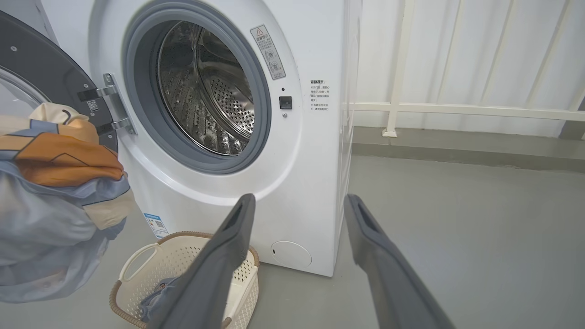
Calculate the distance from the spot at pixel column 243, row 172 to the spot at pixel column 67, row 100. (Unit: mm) 345
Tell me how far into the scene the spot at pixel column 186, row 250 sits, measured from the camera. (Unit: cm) 58.3
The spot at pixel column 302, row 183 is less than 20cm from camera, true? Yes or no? no
